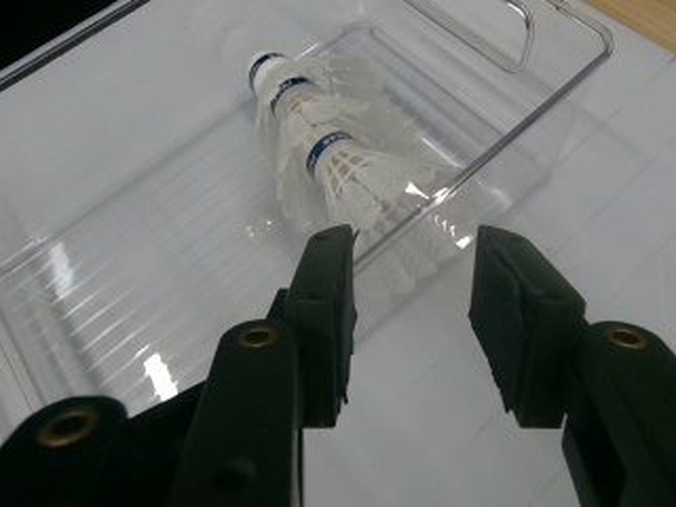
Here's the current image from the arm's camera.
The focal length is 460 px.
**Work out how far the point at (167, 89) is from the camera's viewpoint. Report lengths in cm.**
Around 28.0 centimeters

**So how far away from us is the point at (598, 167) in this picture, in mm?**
Around 212 millimeters

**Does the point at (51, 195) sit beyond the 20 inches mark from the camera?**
No

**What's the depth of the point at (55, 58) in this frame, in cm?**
Around 31.1 centimeters

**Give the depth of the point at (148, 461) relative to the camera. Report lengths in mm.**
Around 64 millimeters

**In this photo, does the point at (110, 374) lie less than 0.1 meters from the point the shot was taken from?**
No

